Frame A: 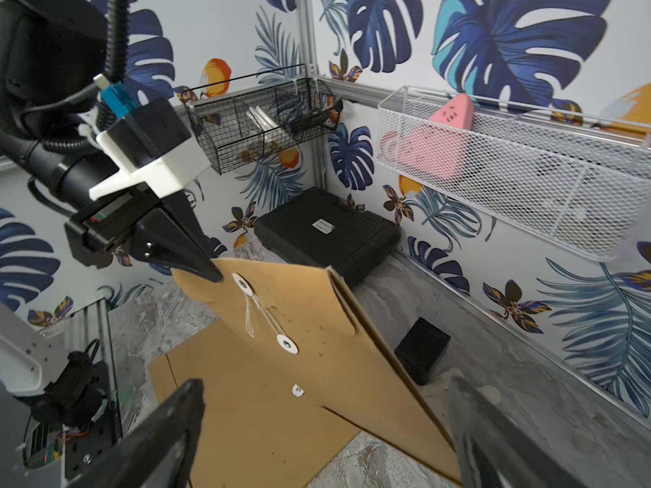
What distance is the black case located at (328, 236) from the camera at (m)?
0.764
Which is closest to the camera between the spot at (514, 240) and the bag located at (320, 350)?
bag located at (320, 350)
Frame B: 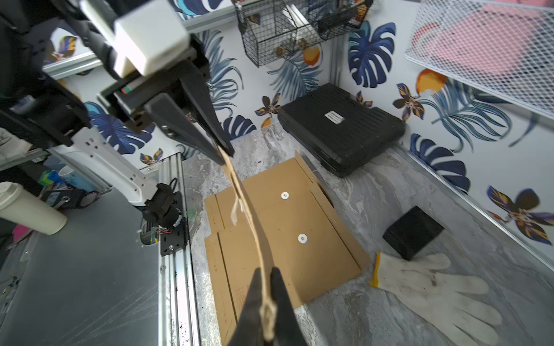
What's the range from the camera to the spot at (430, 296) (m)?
0.399
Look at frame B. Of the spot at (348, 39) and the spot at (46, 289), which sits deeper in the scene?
spot at (348, 39)
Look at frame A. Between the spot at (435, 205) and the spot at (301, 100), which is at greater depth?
spot at (301, 100)
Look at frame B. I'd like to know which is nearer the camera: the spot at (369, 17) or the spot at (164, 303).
spot at (164, 303)
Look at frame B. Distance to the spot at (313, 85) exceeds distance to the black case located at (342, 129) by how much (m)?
0.220
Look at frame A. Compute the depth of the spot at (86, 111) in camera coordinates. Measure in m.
0.209
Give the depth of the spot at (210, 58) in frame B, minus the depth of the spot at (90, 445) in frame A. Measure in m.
0.157
